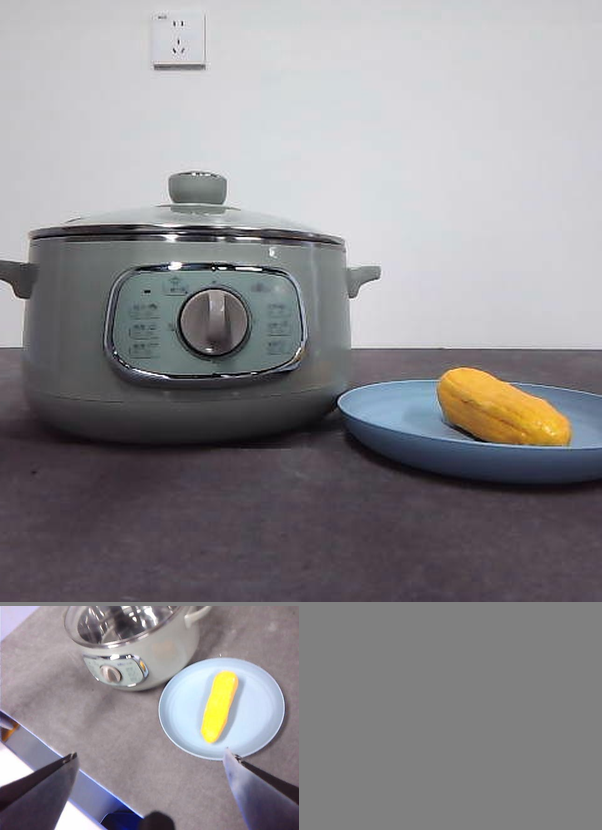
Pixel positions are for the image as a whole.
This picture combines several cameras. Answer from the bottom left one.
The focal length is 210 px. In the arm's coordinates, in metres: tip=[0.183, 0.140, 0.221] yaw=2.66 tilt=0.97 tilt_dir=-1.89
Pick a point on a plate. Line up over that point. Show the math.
Plate: at (182, 709)
Going straight down, the gripper lands at: (186, 813)
Error right in the image ≈ 0.009 m
Error up in the image ≈ 0.175 m
Image right, in the arm's axes = (cos(yaw), sin(yaw)) = (cos(2.66), sin(2.66)) = (-0.886, 0.463)
Image up, in the arm's axes = (-sin(yaw), cos(yaw)) = (-0.463, -0.886)
Move = error right × image right + error up × image up = 0.009 × (-0.886, 0.463) + 0.175 × (-0.463, -0.886) = (-0.089, -0.151) m
New position = tip + move = (0.183, 0.140) + (-0.089, -0.151) = (0.094, -0.011) m
Distance to move = √((-0.089)² + (-0.151)²) = 0.175 m
Already lined up (within 0.02 m)? 0.175 ≥ 0.02, so no
